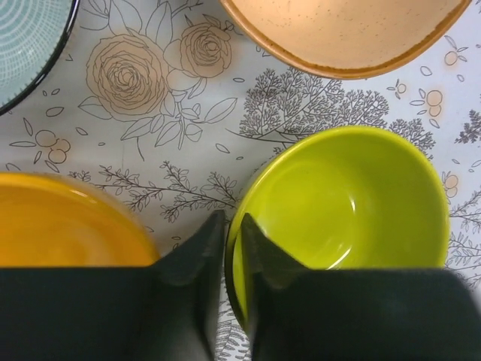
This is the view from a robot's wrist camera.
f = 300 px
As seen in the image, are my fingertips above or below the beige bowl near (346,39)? below
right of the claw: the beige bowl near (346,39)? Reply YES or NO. YES
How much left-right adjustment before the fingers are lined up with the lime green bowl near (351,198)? 0.069m right
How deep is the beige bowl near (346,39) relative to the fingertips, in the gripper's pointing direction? 0.036m
